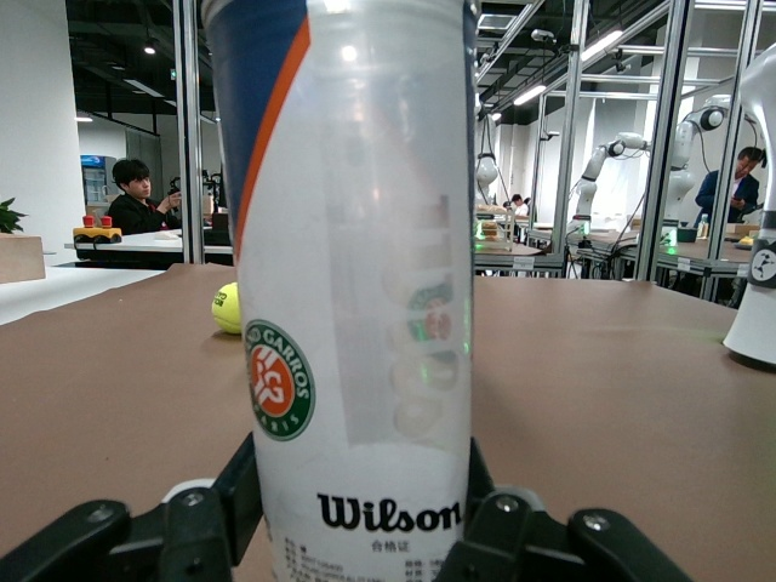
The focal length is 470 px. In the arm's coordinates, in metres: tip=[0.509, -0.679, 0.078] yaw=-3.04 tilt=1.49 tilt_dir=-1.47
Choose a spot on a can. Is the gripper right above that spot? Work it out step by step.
Can: pixel (358, 304)
Spot straight below the gripper: below the picture
Gap right in the picture ≈ 0.001 m
Gap up in the picture ≈ -0.045 m (as if seen from straight overhead; perspective puts the point's pixel above the landing spot)
Picture right, in the arm's axes = (cos(yaw), sin(yaw)) = (cos(-3.04), sin(-3.04)) = (-0.995, -0.101)
Picture up, in the arm's axes = (-sin(yaw), cos(yaw)) = (0.101, -0.995)
Move = gap right × picture right + gap up × picture up = 0.001 × (-0.995, -0.101) + (-0.045) × (0.101, -0.995) = (-0.006, 0.045) m
Goal = tip + move = (0.509, -0.679) + (-0.006, 0.045) = (0.503, -0.634) m
Length of the move = √((-0.006)² + 0.045²) = 0.045 m
Lined up (within 0.02 m)? 0.045 ≥ 0.02, so no
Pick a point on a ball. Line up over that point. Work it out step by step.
Ball: pixel (227, 309)
Spot straight below the gripper: below the picture
Gap right in the picture ≈ -0.187 m
Gap up in the picture ≈ 0.400 m
Picture right, in the arm's axes = (cos(yaw), sin(yaw)) = (cos(-3.04), sin(-3.04)) = (-0.995, -0.101)
Picture up, in the arm's axes = (-sin(yaw), cos(yaw)) = (0.101, -0.995)
Move = gap right × picture right + gap up × picture up = -0.187 × (-0.995, -0.101) + 0.400 × (0.101, -0.995) = (0.226, -0.379) m
Goal = tip + move = (0.509, -0.679) + (0.226, -0.379) = (0.735, -1.058) m
Length of the move = √(0.226² + (-0.379)²) = 0.441 m
Already lined up (within 0.02 m)? 0.441 ≥ 0.02, so no
